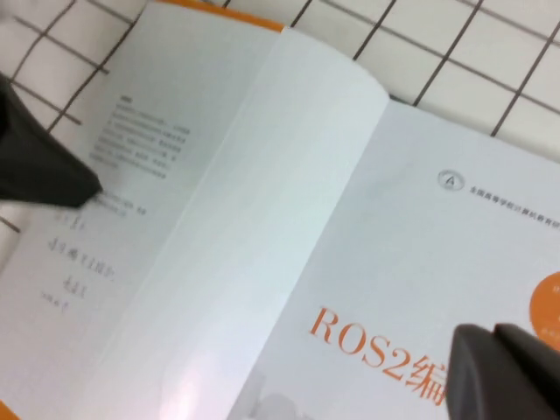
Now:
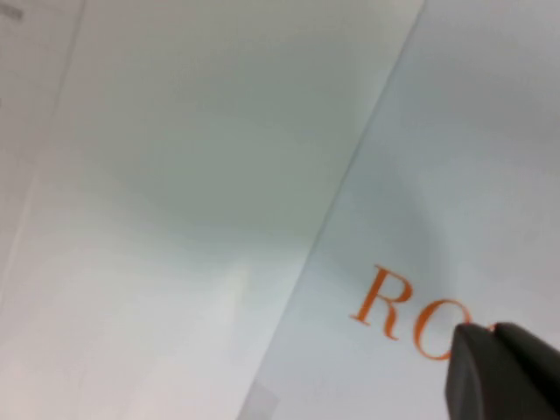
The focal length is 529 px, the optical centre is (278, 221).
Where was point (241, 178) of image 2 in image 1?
[253, 257]
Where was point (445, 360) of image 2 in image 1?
[354, 355]
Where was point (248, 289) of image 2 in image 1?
[252, 316]
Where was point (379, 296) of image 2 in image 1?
[322, 321]
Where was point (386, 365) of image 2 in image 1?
[324, 358]
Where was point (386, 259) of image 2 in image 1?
[326, 302]
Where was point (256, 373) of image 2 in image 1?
[252, 365]
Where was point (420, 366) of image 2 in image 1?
[341, 358]
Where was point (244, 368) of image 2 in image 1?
[245, 362]
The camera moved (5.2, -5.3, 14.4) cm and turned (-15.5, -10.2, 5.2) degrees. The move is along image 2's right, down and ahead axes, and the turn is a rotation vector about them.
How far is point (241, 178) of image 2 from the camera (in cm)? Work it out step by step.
Same point in image 1: (253, 257)
Lens distortion: small
With the camera's turn undone = (253, 257) rotated by (15.5, 10.2, -5.2) degrees = (345, 110)
Disparity in x = 345 − 241 = 104 px
Pixels from centre = 345 − 278 = 67 px
Depth = (focal length × move right − pixels from centre × move ahead) / disparity = (529 × 5.2 − 67 × 14.4) / 104 = (2750.8 − 964.8) / 104 = 1786 / 104 = 17.2 cm
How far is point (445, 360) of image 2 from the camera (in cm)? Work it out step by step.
Same point in image 1: (354, 355)
Lens distortion: small
With the camera's turn undone = (354, 355) rotated by (15.5, 10.2, -5.2) degrees = (456, 200)
Disparity in y = 200 − 360 = -160 px
Pixels from centre = 200 − 221 = -21 px
Depth = (focal length × move down − pixels from centre × move ahead) / disparity = (529 × (-5.3) − (-21) × 14.4) / (-160) = (-2803.7 − (-302.4)) / (-160) = -2501.3 / (-160) = 15.6 cm
